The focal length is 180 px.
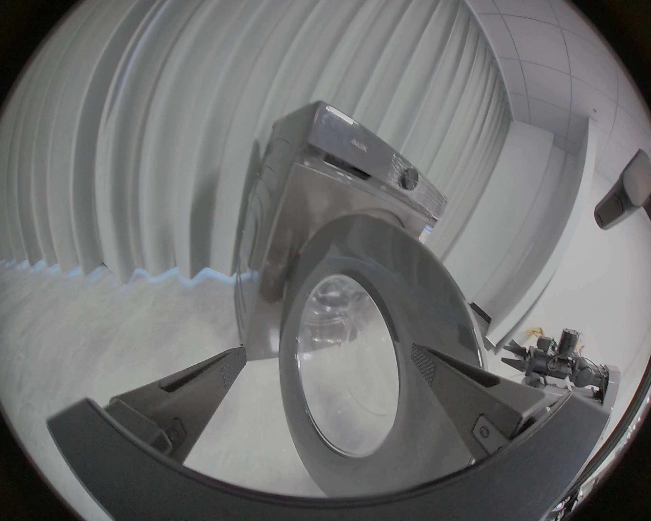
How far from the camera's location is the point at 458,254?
2155 millimetres

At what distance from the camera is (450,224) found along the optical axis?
181.5 cm

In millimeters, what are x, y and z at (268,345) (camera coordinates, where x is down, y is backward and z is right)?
(314, -587, -205)

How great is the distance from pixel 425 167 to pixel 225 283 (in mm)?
1592

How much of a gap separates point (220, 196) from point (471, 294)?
3.031 meters

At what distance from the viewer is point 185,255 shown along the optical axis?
2.403 ft

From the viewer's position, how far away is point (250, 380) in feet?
1.827

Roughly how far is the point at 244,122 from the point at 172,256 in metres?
0.757

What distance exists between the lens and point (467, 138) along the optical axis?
1120 millimetres

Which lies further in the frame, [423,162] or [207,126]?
[423,162]

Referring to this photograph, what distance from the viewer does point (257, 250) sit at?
426 millimetres

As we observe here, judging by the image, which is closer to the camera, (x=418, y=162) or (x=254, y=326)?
(x=254, y=326)

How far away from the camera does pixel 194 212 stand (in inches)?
25.66

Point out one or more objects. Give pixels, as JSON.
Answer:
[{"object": "curved black mounting bar", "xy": [325, 499]}]

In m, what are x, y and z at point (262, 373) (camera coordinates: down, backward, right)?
(0.454, -0.599, -0.247)

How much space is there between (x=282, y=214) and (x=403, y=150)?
1.065m

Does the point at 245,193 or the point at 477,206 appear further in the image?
the point at 477,206

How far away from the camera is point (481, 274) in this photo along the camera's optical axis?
1945mm
